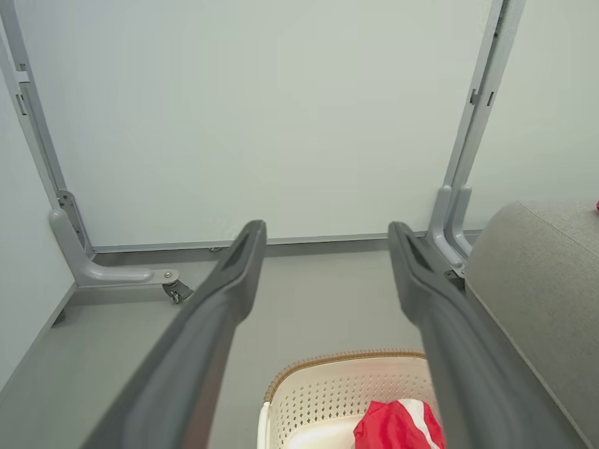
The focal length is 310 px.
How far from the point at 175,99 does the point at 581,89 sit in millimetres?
1032

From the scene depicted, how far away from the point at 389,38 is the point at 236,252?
0.717 meters

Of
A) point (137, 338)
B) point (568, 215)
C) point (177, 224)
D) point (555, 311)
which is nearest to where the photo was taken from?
point (555, 311)

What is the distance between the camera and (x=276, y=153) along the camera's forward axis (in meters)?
0.735

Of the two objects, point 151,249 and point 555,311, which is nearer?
point 555,311

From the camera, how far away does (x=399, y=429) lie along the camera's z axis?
0.435 meters

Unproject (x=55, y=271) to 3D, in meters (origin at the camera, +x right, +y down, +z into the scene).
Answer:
(-0.479, 0.093, 0.618)

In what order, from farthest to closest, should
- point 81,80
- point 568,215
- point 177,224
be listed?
point 177,224 > point 81,80 > point 568,215

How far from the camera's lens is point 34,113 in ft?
1.998

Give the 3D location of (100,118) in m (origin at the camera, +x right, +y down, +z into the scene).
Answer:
(-0.414, -0.220, 0.643)

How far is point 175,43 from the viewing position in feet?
1.943

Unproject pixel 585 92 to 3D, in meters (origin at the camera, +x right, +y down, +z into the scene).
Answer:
(0.780, -0.360, 0.750)

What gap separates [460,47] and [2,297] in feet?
3.288

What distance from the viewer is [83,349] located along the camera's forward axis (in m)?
0.644

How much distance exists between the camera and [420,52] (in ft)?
2.162

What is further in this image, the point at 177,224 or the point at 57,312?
the point at 177,224

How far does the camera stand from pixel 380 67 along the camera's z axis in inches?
26.23

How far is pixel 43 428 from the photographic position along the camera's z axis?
0.515m

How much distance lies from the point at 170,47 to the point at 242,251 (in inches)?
25.95

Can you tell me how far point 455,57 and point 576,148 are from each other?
20.52 inches

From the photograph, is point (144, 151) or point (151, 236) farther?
point (151, 236)

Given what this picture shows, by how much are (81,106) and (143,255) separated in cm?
40.4

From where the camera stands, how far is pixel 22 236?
531 millimetres
